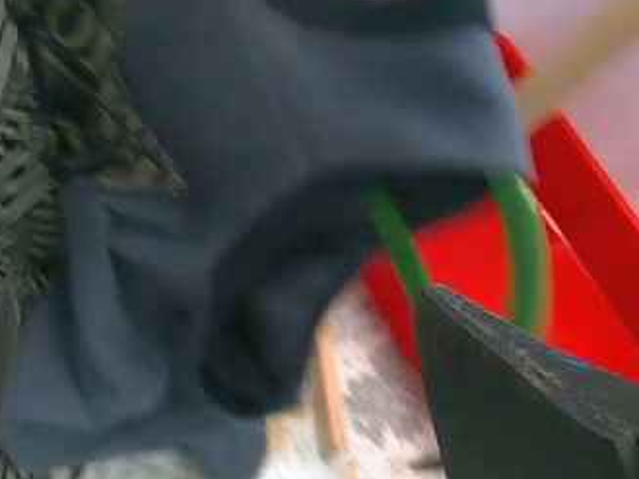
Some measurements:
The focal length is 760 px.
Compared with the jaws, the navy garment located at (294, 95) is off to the right.
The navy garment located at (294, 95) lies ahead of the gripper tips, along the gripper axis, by 0.121 m.
